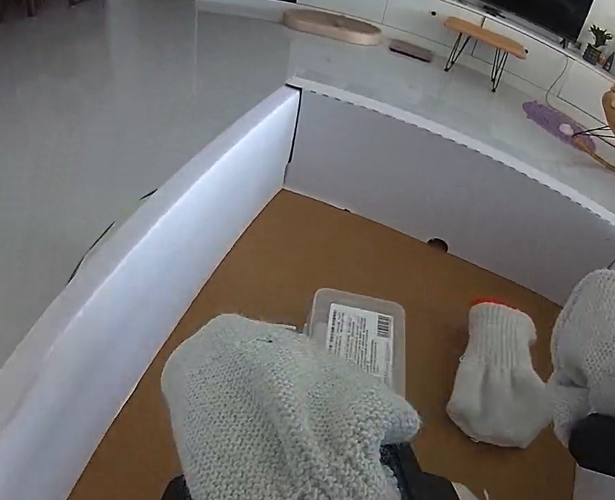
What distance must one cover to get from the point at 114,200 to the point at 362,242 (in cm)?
98.0

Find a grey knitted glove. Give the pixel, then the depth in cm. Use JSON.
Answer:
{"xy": [287, 462], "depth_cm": 7.6}

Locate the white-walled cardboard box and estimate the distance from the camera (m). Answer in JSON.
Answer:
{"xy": [150, 294], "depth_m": 0.196}

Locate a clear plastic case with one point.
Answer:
(364, 328)

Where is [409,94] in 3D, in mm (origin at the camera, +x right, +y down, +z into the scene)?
(456, -726, 1845)

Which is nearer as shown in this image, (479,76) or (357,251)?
(357,251)

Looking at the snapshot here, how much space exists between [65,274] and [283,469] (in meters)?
0.998

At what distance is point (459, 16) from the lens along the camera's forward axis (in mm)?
2166

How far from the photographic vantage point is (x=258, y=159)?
0.885 feet

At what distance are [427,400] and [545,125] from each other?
207.0cm

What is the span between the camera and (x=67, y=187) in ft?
3.665

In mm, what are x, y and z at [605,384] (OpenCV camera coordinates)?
(78, 31, 88)

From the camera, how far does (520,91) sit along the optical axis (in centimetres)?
227.1

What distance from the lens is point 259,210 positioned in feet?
1.043

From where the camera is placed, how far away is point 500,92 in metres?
2.154

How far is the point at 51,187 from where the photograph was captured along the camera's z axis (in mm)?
1111

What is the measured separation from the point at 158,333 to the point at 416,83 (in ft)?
6.739

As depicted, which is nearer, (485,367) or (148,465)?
(148,465)

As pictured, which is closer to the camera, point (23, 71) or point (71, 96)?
point (71, 96)

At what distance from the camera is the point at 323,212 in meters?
0.334
